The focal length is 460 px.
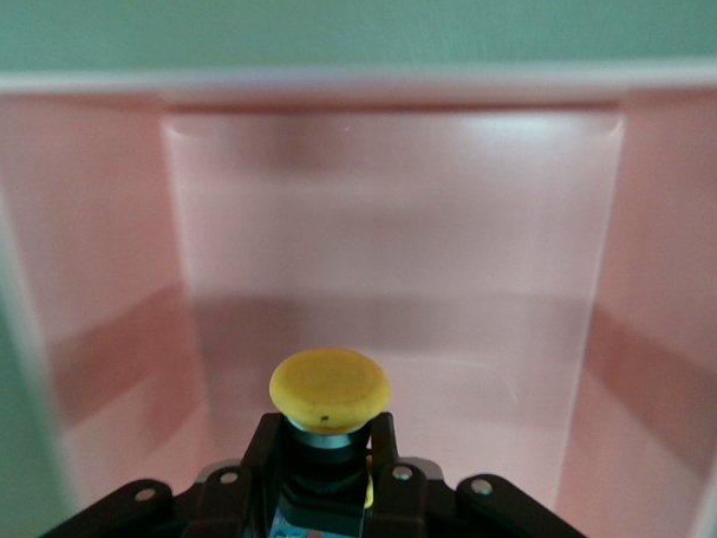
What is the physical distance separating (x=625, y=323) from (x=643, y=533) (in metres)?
0.085

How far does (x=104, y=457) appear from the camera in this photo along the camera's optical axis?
209mm

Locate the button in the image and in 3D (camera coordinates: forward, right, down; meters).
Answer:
(328, 393), at (0.153, -0.010, 0.042)

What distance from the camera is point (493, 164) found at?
0.217m

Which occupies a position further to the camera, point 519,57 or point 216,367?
point 216,367

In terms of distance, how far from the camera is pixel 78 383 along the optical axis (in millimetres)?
192

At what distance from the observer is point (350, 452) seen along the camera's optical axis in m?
0.148

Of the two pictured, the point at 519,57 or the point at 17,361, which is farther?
the point at 17,361

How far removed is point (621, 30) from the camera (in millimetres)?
191

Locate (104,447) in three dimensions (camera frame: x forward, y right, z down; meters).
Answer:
(0.208, -0.117, 0.082)

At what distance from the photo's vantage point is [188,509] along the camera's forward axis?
110 millimetres

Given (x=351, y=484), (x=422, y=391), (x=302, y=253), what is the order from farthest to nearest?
(x=422, y=391) → (x=302, y=253) → (x=351, y=484)

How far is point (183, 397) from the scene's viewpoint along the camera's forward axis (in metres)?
0.263

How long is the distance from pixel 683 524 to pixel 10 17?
0.360m

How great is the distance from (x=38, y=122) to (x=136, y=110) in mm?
51

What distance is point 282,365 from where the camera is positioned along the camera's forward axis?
0.163 meters

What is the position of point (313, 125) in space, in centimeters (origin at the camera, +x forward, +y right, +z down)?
(22.0, -2.2, -6.9)

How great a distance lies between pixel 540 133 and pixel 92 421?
24.0cm
